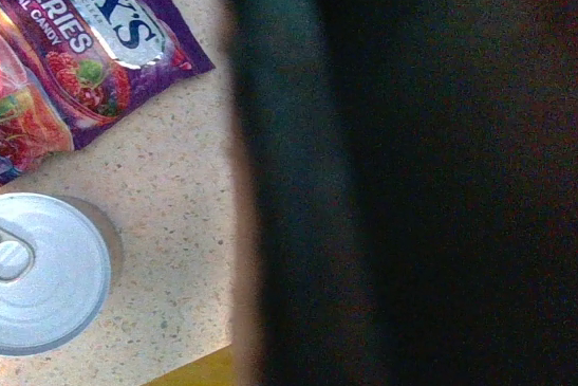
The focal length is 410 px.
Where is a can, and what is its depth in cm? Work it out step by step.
Pixel: (25, 262)
Edge pixels: (27, 194), (27, 354)
Size in the image = 354 - 194 = 160 px
Real size ≈ 7.4 cm
Depth = focal length · real size / size in the image = 410 · 7.4 / 160 = 19.0 cm
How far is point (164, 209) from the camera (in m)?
0.261
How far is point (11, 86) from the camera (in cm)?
21.8
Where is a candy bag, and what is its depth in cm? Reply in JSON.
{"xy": [52, 46], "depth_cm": 21.4}
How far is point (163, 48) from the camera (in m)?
0.237
